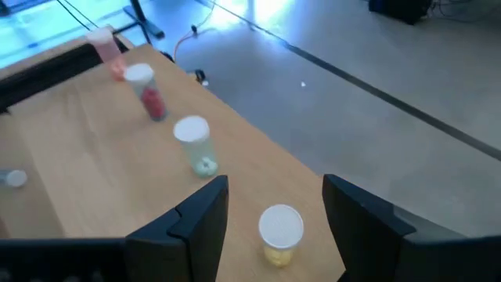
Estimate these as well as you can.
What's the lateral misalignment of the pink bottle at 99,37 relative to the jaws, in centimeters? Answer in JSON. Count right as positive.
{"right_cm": -19.0}

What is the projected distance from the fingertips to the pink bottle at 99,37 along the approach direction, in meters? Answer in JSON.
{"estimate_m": 0.215}

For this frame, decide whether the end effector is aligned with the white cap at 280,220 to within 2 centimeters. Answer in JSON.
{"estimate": false}

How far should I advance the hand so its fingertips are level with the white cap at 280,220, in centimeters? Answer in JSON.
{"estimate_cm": 2.7}

